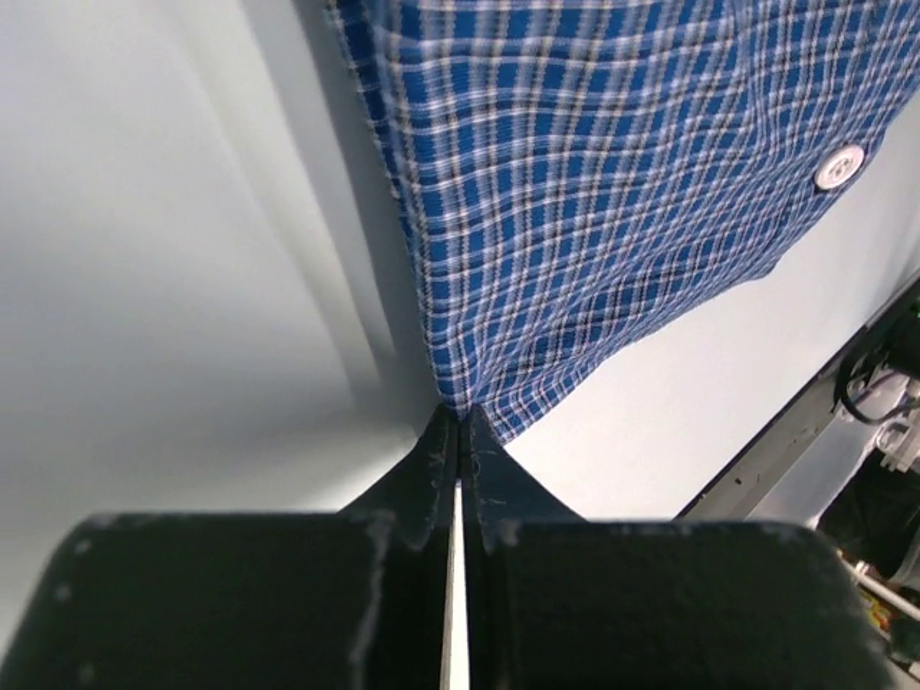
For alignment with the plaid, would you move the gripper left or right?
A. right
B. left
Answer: A
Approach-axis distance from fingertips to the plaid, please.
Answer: 24 millimeters.
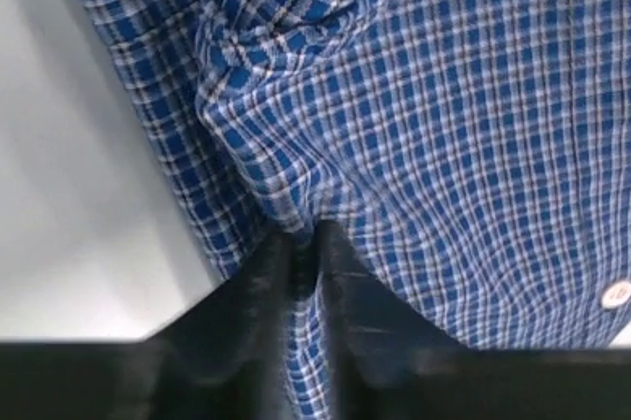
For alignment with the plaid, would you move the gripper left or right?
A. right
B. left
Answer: A
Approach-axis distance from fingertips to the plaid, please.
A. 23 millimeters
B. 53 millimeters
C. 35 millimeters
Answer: B
